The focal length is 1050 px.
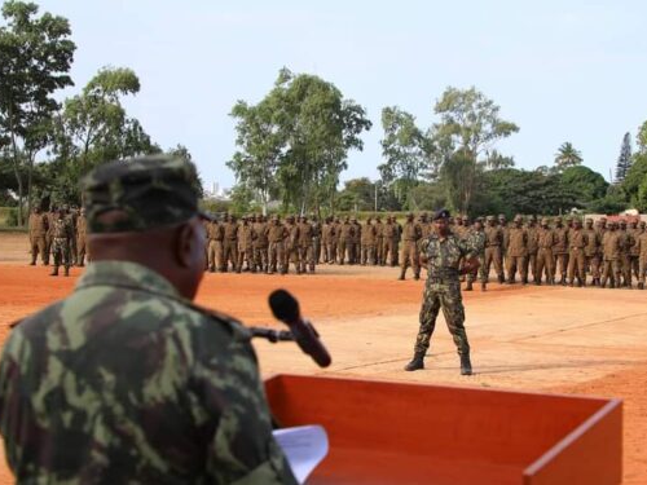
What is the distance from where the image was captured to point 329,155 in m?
58.8

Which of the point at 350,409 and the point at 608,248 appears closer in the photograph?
the point at 350,409

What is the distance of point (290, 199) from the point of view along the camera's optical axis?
5934 centimetres

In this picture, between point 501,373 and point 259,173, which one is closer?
point 501,373

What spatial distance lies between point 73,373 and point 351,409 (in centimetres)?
248

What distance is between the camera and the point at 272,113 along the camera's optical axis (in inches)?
2277

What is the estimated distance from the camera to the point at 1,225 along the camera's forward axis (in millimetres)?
53958

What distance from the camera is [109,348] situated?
2087mm

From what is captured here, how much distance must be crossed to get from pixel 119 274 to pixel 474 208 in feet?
227

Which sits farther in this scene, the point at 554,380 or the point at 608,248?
the point at 608,248

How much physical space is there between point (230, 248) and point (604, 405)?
93.7 ft

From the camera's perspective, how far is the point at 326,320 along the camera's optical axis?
16.9m

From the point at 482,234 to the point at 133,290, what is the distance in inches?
394

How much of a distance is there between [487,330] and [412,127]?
174 ft

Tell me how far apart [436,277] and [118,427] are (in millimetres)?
9515

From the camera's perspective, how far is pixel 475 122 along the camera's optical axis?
6803 cm

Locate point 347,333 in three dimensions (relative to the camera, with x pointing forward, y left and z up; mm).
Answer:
(15154, -346, -1307)

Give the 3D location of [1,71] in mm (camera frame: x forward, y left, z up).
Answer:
(52269, 15669, 8340)

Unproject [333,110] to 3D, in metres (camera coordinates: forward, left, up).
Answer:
(57.51, -0.54, 7.22)

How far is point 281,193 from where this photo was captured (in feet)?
193

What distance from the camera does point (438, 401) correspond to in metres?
4.24

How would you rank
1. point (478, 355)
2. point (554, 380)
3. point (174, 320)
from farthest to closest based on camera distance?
point (478, 355) → point (554, 380) → point (174, 320)

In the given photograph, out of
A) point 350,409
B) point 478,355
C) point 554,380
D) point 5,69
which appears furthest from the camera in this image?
point 5,69
